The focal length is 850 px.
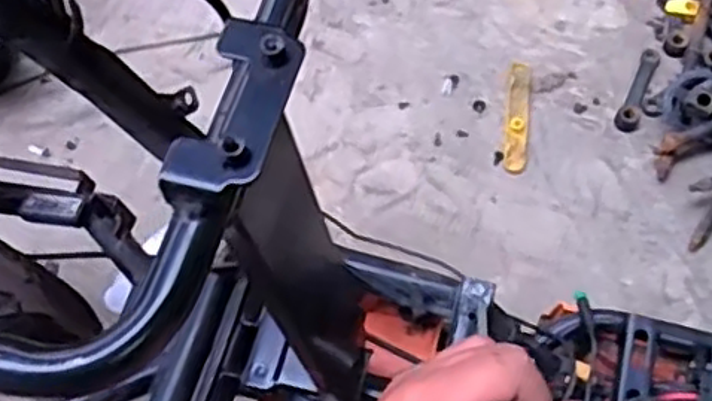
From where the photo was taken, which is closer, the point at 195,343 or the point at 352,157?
the point at 195,343

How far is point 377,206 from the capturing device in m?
1.00

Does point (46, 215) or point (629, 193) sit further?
point (629, 193)

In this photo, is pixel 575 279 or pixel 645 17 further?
pixel 645 17

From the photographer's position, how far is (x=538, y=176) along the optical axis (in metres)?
1.02

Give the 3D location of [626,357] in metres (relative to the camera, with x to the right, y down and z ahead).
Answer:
(0.200, 0.116, 0.622)

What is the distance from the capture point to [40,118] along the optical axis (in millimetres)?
1081

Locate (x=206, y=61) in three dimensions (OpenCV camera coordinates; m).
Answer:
(-0.197, -0.183, 1.126)

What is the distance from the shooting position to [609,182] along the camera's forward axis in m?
1.02

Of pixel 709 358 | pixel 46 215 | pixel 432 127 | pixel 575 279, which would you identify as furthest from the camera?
pixel 432 127

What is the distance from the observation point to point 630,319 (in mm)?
635

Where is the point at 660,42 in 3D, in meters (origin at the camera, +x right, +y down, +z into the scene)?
(0.404, -0.210, 1.114)

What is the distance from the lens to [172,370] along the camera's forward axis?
625mm

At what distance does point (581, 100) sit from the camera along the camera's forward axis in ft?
3.53

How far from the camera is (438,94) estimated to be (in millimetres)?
1091

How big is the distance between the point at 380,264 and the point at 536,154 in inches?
17.04

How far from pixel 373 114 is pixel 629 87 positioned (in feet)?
1.09

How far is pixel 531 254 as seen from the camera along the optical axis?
984 millimetres

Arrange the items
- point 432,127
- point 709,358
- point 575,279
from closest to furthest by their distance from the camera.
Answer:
1. point 709,358
2. point 575,279
3. point 432,127

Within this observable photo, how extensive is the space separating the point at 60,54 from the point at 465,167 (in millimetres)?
613

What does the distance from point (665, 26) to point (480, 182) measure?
35.3 cm

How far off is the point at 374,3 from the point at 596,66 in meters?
0.31

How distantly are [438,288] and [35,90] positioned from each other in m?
0.69
